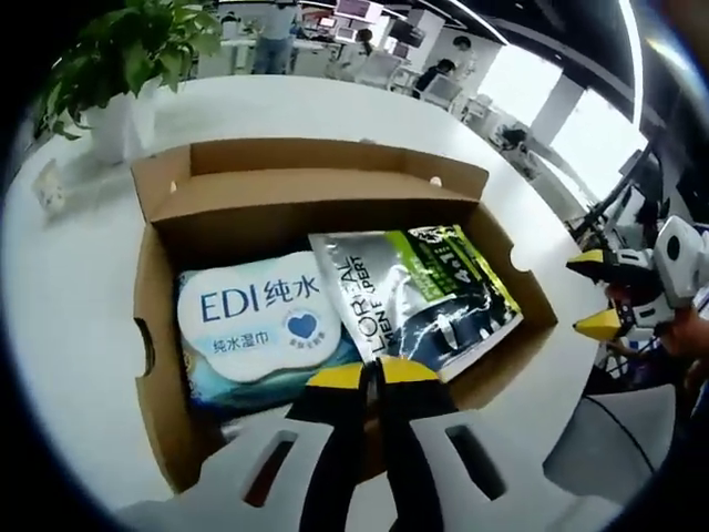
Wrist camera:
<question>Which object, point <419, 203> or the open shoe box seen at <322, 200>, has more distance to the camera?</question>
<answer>point <419, 203></answer>
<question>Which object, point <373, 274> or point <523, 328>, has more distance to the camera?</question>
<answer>point <523, 328></answer>
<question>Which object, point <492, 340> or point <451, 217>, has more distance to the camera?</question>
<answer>point <451, 217></answer>
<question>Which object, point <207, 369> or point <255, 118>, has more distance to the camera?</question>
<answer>point <255, 118></answer>
